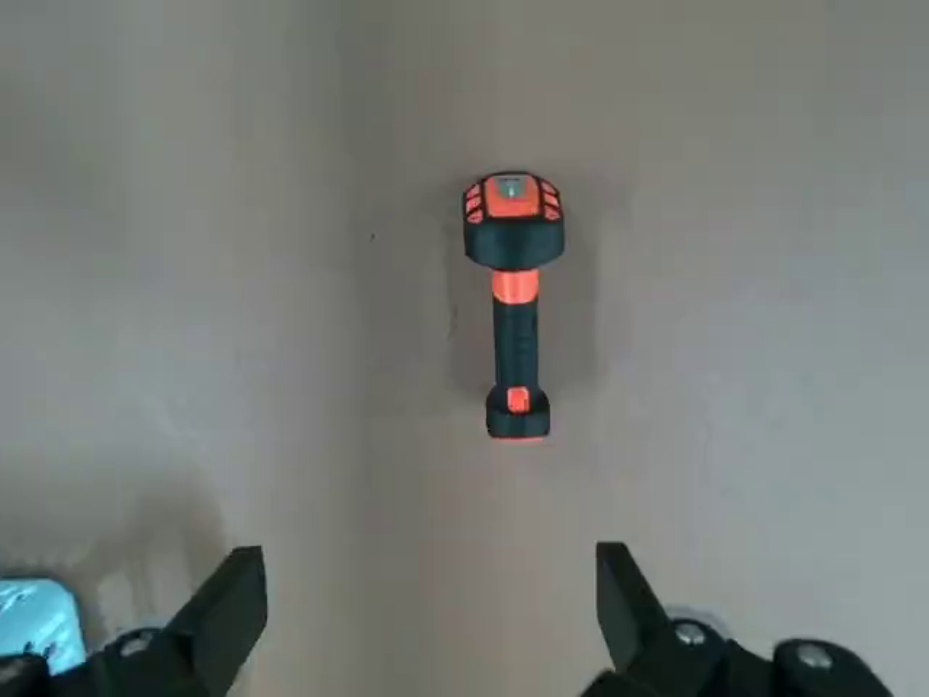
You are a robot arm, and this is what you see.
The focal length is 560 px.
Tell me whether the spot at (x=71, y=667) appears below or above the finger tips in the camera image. In the camera image, the spot at (x=71, y=667) is below the finger tips.
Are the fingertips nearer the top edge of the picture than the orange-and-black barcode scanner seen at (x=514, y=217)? No.
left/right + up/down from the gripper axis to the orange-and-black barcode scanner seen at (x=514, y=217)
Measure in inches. The gripper should go 1.5 in right and 4.6 in up.
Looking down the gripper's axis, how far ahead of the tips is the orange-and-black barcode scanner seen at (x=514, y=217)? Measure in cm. 22.7 cm forward.
